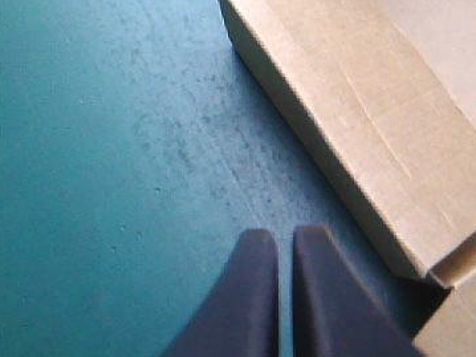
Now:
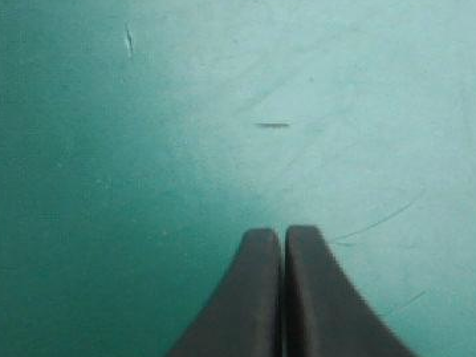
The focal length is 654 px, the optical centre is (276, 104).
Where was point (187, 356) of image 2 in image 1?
on the gripper
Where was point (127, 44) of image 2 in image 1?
out of view
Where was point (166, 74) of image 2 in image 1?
out of view
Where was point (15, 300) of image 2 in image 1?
out of view
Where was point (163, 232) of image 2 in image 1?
out of view
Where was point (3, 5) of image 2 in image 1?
out of view
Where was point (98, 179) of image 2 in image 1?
out of view
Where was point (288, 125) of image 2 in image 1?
out of view
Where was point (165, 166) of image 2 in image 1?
out of view
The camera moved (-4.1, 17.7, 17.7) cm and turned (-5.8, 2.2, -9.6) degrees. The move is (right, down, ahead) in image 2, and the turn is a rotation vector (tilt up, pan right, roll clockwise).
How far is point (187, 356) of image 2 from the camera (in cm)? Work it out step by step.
Match in image 1: it moves with the camera, so can't triangulate
Depth ≈ 7.7 cm
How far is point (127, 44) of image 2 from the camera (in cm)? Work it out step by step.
Match in image 1: out of view, so can't triangulate
Depth ≈ 19.1 cm
